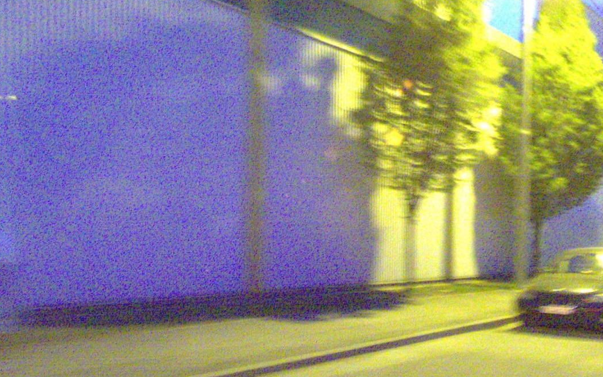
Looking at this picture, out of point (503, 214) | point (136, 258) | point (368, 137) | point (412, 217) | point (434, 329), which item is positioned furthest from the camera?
point (503, 214)

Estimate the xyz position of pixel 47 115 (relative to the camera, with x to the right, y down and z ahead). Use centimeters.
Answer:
(-409, -115, 884)

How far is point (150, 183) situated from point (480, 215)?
12.7m

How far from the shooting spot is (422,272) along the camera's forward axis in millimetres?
16897

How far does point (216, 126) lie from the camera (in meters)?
11.4

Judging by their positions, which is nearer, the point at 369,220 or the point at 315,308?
the point at 315,308

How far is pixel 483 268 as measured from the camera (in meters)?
19.7

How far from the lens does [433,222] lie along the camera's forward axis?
1742 centimetres

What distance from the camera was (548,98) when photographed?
721 inches

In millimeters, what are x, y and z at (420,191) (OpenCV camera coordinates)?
(2827, 96, 14143)

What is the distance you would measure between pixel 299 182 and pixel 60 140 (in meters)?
5.76

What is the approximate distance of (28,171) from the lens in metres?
8.56

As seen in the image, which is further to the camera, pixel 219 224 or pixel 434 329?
pixel 219 224

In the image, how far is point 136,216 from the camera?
997 cm

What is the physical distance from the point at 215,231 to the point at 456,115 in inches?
243

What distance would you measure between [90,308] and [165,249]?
1812 mm

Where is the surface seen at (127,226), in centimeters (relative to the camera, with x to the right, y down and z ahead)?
(-311, 65, 982)

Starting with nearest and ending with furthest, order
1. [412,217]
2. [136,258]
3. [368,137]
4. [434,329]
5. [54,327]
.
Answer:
[54,327] < [434,329] < [136,258] < [368,137] < [412,217]

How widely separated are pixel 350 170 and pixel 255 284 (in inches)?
166

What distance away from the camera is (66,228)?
898 centimetres

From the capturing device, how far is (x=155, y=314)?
9.00m

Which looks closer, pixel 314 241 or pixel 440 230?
pixel 314 241

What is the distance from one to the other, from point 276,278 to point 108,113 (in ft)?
16.7
